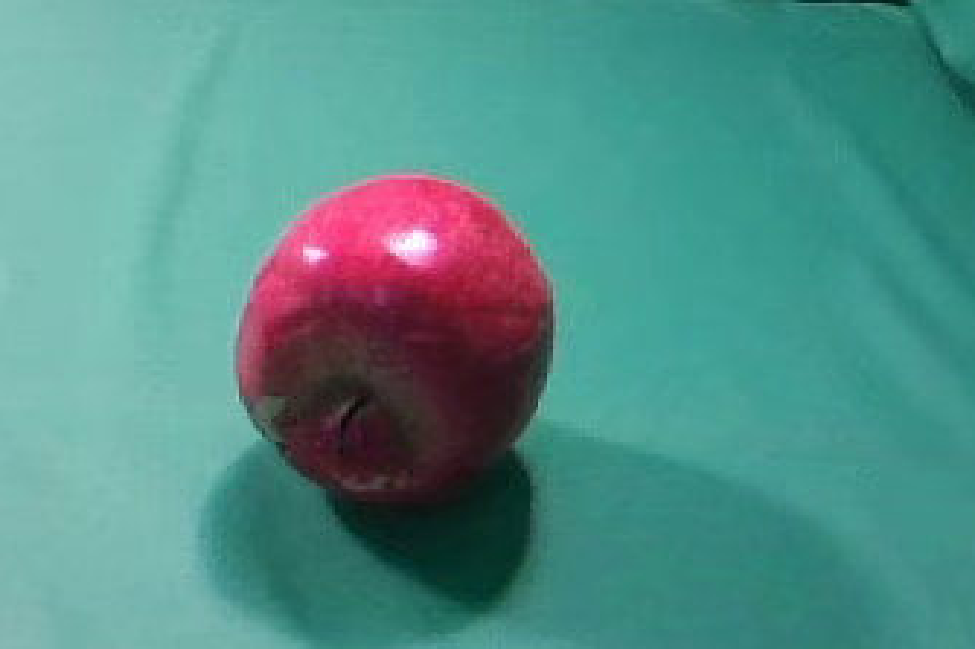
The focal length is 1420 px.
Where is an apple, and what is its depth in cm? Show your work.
Position in the image: (397, 330)
Endpoints: (283, 454), (512, 225)
Apparent size = √((512 − 283)² + (454 − 225)²) = 324 px
Real size ≈ 7.7 cm
Distance = focal length × real size / apparent size = 1420 × 7.7 / 324 = 33.7 cm
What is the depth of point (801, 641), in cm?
33.2
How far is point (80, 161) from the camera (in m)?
0.534
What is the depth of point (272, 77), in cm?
60.3
